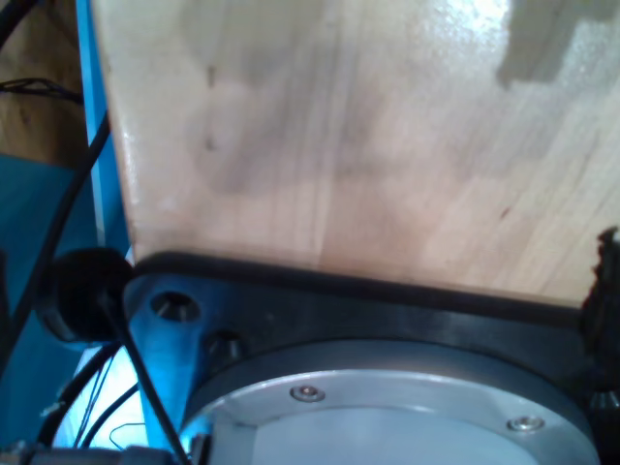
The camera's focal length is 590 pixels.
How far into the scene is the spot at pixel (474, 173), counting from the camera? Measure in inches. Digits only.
4.4
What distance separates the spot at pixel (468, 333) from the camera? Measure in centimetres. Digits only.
13.5
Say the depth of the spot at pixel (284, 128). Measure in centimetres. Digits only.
10.8
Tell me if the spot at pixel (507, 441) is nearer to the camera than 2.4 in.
No
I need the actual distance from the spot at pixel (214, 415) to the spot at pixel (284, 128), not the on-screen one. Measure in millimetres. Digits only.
82
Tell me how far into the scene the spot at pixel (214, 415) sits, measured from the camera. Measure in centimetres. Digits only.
15.2
